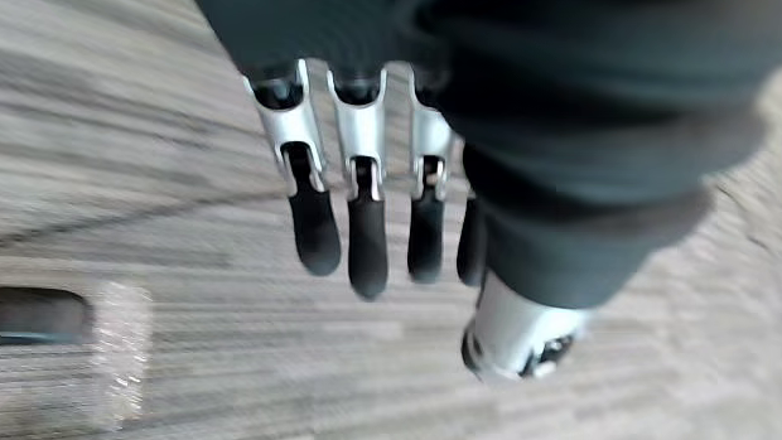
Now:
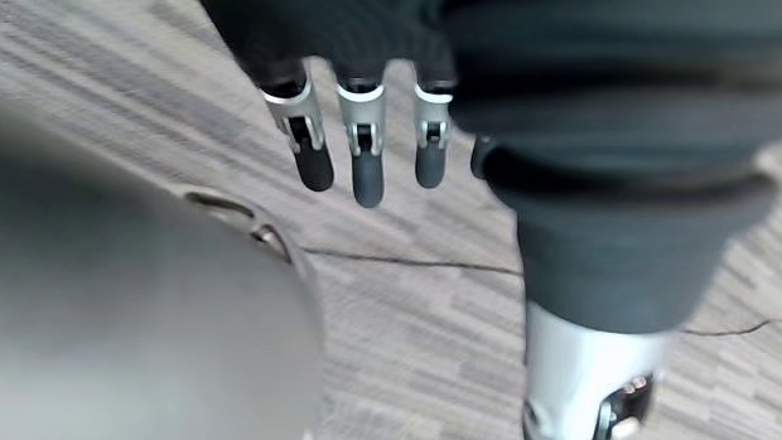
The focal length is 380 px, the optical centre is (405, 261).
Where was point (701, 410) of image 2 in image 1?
hidden
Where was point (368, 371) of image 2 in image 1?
[319, 313]
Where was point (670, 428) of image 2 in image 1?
hidden
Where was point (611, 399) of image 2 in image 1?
moved
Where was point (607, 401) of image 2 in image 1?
moved
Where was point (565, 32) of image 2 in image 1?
on the gripper
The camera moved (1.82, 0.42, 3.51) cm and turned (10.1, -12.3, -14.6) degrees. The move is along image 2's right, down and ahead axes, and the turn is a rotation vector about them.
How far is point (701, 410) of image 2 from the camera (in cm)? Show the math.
In image 1: hidden, so can't triangulate
Estimated depth ≈ 98.9 cm
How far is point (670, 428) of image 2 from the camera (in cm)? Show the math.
In image 1: hidden, so can't triangulate
Estimated depth ≈ 93.2 cm
